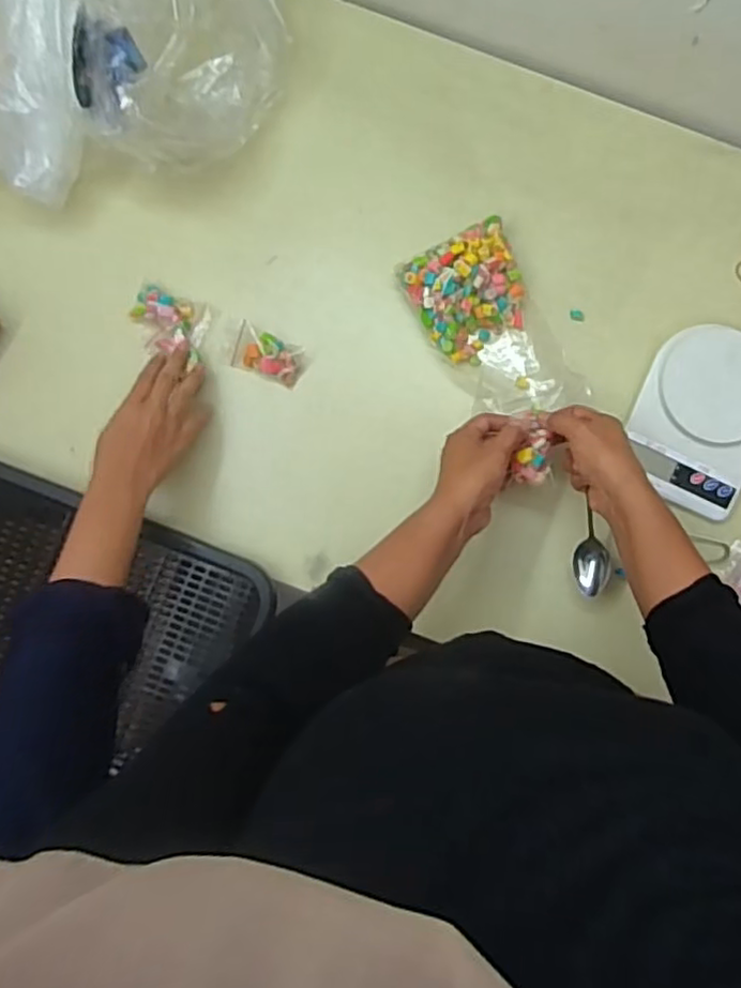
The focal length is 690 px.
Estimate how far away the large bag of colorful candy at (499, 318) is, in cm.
69.3
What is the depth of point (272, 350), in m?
0.682
